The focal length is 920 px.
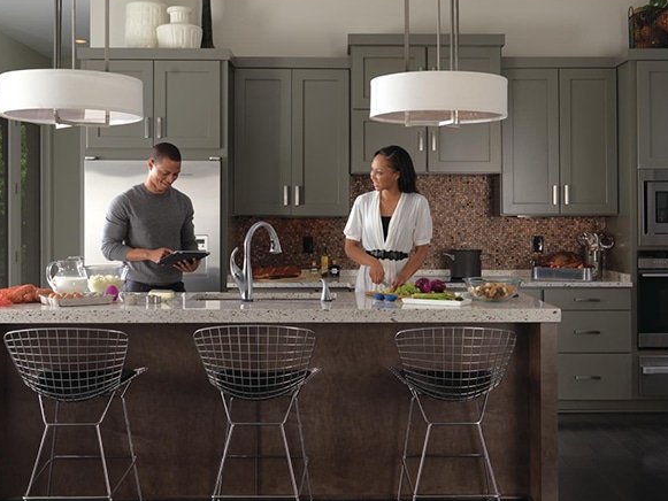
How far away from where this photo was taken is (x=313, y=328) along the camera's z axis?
13.8ft

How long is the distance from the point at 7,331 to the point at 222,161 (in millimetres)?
2369

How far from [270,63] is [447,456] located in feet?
10.9

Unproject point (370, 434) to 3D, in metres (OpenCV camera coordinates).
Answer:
(0.17, 0.85, 4.23)

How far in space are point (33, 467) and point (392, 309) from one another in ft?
5.77

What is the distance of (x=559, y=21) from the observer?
22.0 ft

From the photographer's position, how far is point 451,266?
6649mm

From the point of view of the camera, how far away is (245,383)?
386 cm

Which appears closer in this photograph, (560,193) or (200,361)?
(200,361)

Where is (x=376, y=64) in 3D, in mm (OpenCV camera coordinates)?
(294, -1283, 6347)

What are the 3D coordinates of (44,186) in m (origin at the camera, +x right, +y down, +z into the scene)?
(-2.86, -0.63, 9.12)

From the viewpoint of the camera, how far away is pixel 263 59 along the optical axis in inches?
252

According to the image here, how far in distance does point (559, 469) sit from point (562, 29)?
3.43 meters

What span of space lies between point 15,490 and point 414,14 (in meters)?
4.27

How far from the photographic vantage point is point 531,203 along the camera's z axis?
6492 mm

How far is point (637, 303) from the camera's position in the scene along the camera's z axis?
245 inches

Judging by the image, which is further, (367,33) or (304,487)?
(367,33)

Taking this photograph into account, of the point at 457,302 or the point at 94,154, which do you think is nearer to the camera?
the point at 457,302

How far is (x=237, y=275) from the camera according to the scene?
4418 mm

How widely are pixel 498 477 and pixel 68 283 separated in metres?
2.18

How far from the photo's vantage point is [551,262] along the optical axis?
656 cm
